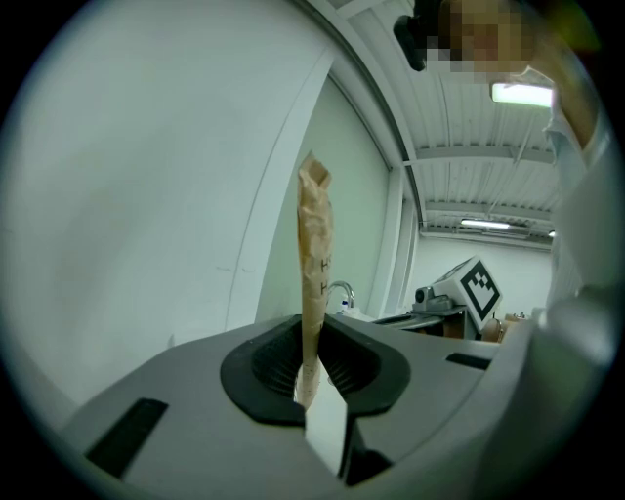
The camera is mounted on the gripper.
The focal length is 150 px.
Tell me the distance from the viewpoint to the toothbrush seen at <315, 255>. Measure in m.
~0.083 metres
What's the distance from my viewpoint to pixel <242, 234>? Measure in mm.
~383 millimetres
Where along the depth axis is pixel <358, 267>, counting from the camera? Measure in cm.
~125.1 centimetres
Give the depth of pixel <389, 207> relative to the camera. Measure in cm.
~166.8 centimetres
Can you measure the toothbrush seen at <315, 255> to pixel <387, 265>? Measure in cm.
~172.5 centimetres
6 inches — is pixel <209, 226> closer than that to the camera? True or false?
false
